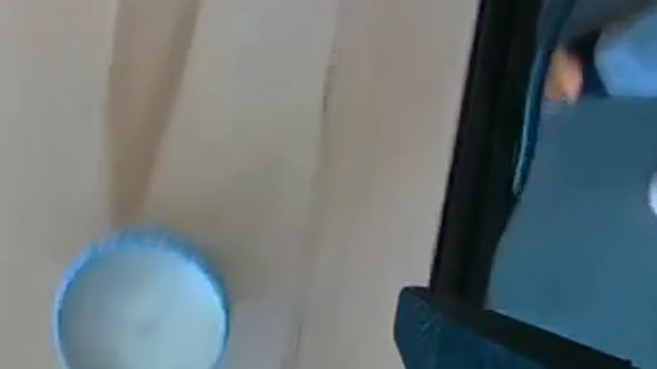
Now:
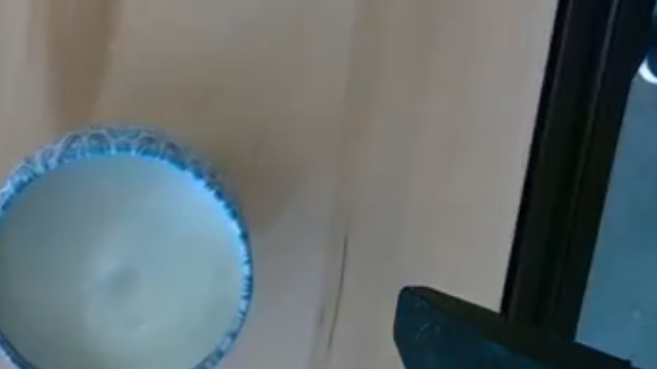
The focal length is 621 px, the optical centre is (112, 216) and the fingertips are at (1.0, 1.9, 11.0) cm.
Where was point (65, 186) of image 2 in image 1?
[117, 265]
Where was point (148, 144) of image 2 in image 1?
[168, 242]
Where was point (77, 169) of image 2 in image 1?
[125, 253]
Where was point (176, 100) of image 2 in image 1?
[191, 214]
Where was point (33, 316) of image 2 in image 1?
[88, 347]
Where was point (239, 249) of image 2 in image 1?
[220, 315]
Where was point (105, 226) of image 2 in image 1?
[137, 292]
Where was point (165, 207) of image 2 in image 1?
[175, 284]
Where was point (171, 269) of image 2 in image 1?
[177, 323]
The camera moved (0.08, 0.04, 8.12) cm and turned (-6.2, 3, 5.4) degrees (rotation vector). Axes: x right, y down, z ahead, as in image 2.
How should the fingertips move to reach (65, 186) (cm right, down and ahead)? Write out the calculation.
In image 1: (117, 265)
Lens distortion: small
With the camera's turn undone = (117, 265) rotated by (6.2, -3, -5.4) degrees = (86, 199)
Shift in x = 86 - 65 = 21 px
Pixels from centre = 86 - 112 = -26 px
Depth = (focal length * move right - pixels from centre * move ahead) / shift = (621 * 0.08 - (-26) * 8.12) / 21 = (49.68 - (-211.12)) / 21 = 260.8 / 21 = 12.4 cm
Right of the camera = (x - centre x) * depth / focal length = (65 - 112) * 12.4 / 621 = -0.9 cm
Down from the camera = (y - centre y) * depth / focal length = (186 - 216) * 12.4 / 621 = -0.6 cm
Offset = (right, down, depth) - fingertips = (-0.9, -0.6, 12.4) - (1.0, 1.9, 11.0) = (-1.9, -2.5, 1.4) cm
Would closing now pinch that exact spot? no
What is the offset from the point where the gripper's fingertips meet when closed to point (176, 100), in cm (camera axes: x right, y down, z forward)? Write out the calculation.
In image 1: (191, 214)
Lens distortion: small
With the camera's turn undone = (191, 214) rotated by (6.2, -3, -5.4) degrees = (155, 141)
Shift in y = 141 - 100 = 41 px
Pixels from centre = 141 - 216 = -75 px
Depth = (focal length * move down - pixels from centre * move ahead) / shift = (621 * 0.04 - (-75) * 8.12) / 41 = (24.84 - (-609)) / 41 = 633.84 / 41 = 15.5 cm
Right of the camera = (x - centre x) * depth / focal length = (176 - 112) * 15.5 / 621 = 1.6 cm
Down from the camera = (y - centre y) * depth / focal length = (100 - 216) * 15.5 / 621 = -2.9 cm
Offset = (right, down, depth) - fingertips = (1.6, -2.9, 15.5) - (1.0, 1.9, 11.0) = (0.6, -4.8, 4.5) cm
Would closing now pinch that exact spot? no
